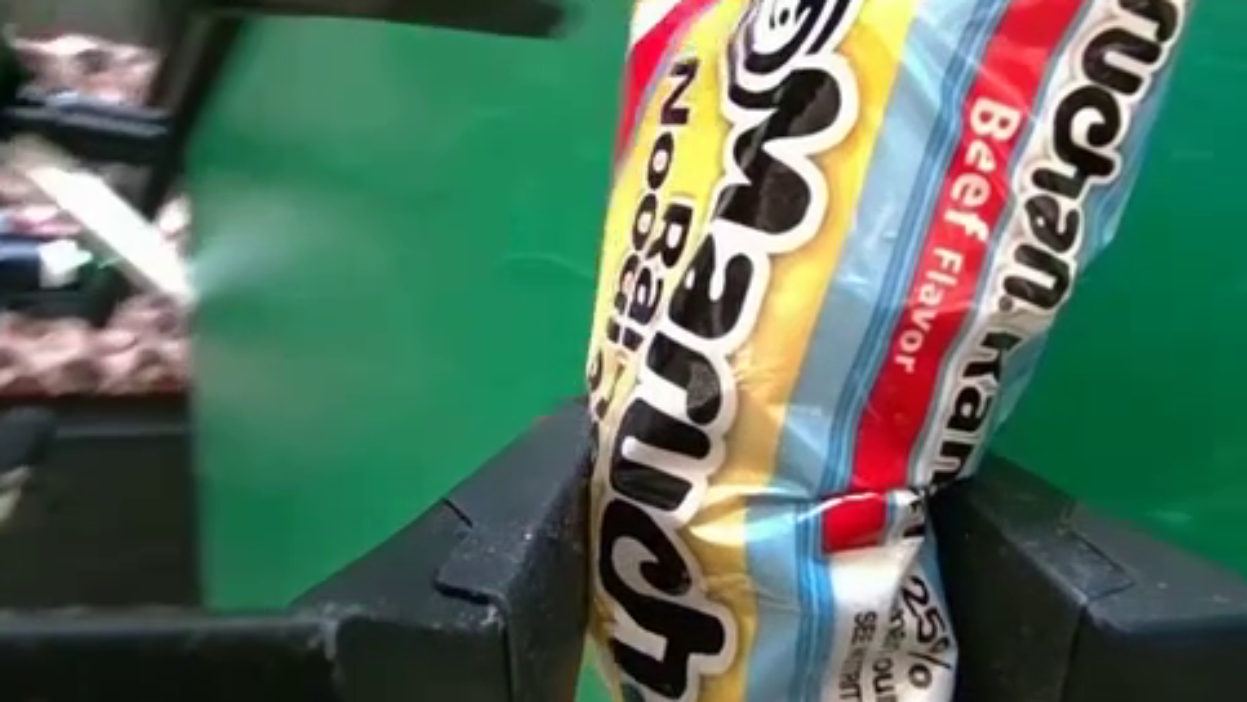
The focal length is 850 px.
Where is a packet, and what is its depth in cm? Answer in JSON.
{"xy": [744, 481], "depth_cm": 7.4}
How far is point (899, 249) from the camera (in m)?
0.071
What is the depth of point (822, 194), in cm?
7.2
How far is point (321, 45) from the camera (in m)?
0.374
